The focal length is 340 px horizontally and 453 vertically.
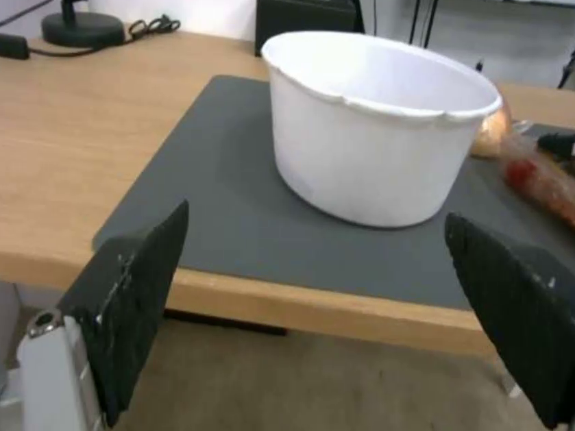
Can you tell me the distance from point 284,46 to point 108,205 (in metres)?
0.224

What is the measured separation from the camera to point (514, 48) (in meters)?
2.888

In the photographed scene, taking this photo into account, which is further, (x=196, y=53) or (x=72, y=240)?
(x=196, y=53)

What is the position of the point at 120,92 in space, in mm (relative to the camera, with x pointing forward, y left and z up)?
(494, 244, 135)

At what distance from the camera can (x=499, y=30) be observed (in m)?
2.837

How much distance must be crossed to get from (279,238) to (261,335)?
39.16 inches

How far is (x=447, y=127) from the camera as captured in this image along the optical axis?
26.0cm

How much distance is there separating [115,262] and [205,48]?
0.691 meters

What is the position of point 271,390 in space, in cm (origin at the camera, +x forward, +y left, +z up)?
(109.2, 5.2, -42.9)

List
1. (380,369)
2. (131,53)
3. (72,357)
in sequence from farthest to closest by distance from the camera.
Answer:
(380,369)
(131,53)
(72,357)

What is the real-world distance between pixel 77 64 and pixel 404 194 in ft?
1.821

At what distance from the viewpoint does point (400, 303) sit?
0.858 ft

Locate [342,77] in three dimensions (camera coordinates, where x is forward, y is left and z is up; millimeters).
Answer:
(436, -72, 135)

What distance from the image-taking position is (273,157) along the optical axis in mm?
394

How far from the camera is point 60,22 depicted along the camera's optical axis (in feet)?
2.105

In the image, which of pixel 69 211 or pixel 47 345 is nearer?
pixel 47 345

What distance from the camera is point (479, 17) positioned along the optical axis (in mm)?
2811

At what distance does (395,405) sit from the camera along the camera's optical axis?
108.5 centimetres

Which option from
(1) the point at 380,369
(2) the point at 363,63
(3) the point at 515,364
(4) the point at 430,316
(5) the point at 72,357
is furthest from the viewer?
(1) the point at 380,369

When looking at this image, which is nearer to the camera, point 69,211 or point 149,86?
point 69,211

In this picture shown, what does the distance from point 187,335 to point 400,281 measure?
3.576ft

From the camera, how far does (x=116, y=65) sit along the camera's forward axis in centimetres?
57.7

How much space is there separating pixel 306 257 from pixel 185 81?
1.256ft
